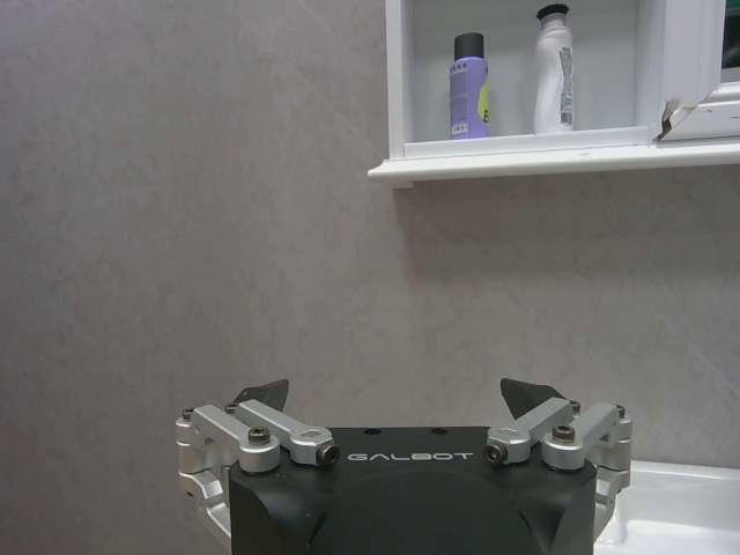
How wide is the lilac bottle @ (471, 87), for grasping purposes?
0.034 meters.
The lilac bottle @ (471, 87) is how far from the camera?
0.446 meters.
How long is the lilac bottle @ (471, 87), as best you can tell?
0.100 meters.
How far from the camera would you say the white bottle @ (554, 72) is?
0.432 meters.
